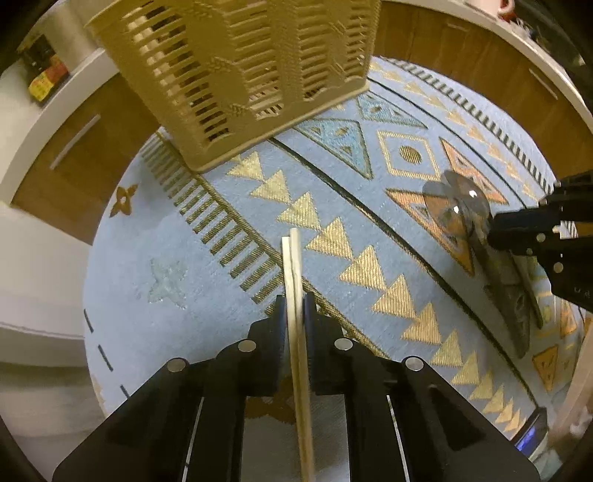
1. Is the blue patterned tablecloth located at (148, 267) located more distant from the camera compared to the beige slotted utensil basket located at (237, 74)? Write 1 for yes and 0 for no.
1
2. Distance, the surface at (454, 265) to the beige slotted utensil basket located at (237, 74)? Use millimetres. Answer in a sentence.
The segment joining the surface at (454, 265) and the beige slotted utensil basket located at (237, 74) has a length of 184 millimetres.
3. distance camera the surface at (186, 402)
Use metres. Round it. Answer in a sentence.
The distance from the camera to the surface at (186, 402) is 0.05 metres.
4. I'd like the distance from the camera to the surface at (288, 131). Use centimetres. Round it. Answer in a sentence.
The surface at (288, 131) sits 17 centimetres from the camera.
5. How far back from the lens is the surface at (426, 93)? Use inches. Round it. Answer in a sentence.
Measured from the camera, the surface at (426, 93) is 7 inches away.
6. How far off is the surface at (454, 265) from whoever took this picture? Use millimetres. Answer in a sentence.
Along the camera's viewing axis, the surface at (454, 265) is 128 millimetres out.
